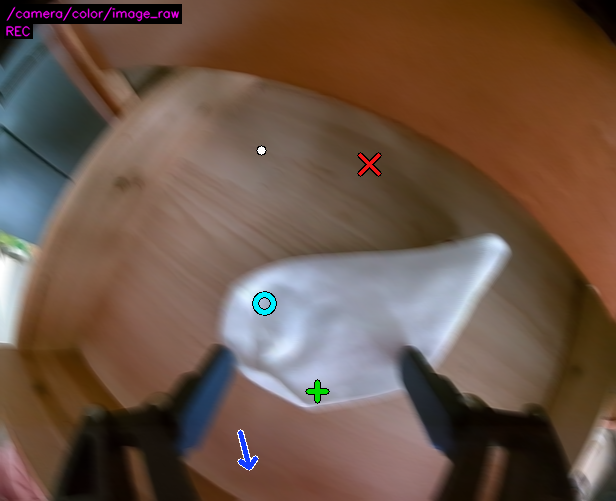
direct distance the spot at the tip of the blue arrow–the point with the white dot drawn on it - 8.4 inches
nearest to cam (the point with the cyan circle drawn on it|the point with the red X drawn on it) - the point with the cyan circle drawn on it
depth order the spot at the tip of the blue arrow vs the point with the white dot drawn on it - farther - the point with the white dot drawn on it
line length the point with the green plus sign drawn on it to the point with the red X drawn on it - 5.8 inches
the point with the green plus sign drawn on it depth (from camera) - 4.6 inches
